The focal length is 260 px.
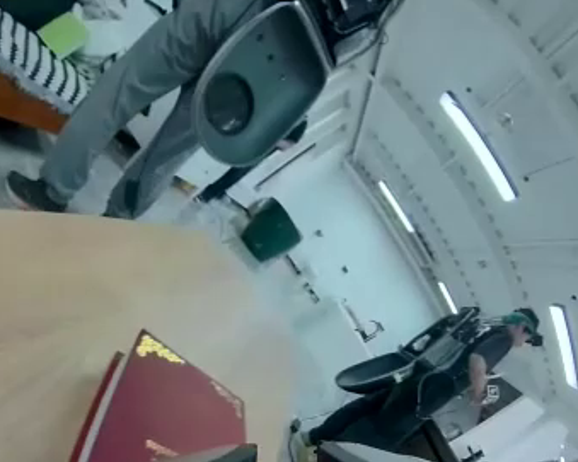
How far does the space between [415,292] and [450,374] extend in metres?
3.53

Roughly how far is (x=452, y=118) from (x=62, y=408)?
120.68 inches

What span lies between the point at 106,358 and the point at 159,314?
12.8 cm

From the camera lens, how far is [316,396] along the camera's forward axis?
178.3 cm

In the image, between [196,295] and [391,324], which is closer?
[196,295]

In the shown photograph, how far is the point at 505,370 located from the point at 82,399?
5.60 metres

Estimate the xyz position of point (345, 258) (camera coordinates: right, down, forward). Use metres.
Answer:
(0.987, 0.453, 4.469)

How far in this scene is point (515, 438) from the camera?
213.8 centimetres

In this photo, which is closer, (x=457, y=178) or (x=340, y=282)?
(x=457, y=178)

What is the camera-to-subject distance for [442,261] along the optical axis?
4.15m

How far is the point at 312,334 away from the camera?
2.62m

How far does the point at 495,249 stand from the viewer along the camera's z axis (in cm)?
295.6

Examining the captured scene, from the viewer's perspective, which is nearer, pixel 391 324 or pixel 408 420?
pixel 408 420

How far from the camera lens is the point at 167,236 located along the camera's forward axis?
0.53 metres

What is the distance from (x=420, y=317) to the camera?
4.18 metres

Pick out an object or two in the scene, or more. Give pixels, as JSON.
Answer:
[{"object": "book", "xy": [162, 413]}]

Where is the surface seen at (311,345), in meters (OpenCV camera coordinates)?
(0.245, 1.225, 2.578)

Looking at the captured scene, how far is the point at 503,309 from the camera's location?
10.607ft
